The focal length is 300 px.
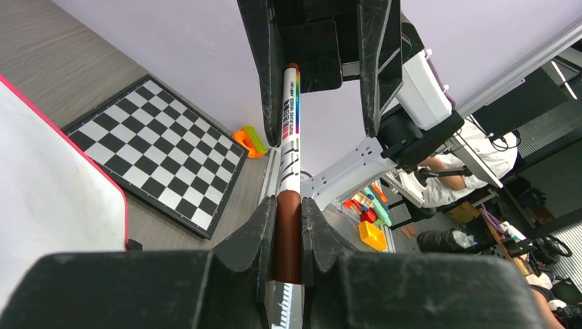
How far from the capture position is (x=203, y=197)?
61.1 centimetres

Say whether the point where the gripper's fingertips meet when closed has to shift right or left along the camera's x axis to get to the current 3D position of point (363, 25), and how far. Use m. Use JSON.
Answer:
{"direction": "right", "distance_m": 0.041}

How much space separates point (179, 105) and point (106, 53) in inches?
8.08

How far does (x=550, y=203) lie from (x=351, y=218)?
13.601 ft

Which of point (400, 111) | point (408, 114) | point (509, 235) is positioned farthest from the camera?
point (509, 235)

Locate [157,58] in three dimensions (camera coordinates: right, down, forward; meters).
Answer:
(-0.348, -0.283, 0.771)

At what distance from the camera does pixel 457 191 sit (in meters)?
1.689

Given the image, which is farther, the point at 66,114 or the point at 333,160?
the point at 333,160

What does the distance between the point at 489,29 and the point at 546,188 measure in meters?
4.349

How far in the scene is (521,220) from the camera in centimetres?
390.7

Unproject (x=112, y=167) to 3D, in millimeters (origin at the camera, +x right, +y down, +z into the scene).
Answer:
(-310, 2, 514)

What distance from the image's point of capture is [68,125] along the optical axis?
503mm

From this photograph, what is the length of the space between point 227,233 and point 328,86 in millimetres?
477

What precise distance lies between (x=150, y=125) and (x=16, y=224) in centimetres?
40.3

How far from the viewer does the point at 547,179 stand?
389.9 cm

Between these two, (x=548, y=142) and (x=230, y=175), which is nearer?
(x=230, y=175)

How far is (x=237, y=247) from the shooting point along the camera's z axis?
8.1 centimetres

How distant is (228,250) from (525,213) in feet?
16.391

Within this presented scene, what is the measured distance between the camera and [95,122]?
544mm

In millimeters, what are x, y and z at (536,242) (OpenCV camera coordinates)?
(2594, 809, 3095)

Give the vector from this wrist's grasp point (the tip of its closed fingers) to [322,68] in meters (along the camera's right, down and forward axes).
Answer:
(0.026, -0.089, 0.068)

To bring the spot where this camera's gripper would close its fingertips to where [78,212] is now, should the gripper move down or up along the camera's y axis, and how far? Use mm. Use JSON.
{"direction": "down", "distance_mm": 37}

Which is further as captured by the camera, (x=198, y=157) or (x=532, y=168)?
(x=532, y=168)

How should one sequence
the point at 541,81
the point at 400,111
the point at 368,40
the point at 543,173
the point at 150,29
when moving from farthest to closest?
the point at 543,173, the point at 541,81, the point at 150,29, the point at 400,111, the point at 368,40

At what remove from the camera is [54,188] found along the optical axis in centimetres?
31.4

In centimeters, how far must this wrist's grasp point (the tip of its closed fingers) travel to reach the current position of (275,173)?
72.8

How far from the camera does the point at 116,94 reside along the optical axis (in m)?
0.616
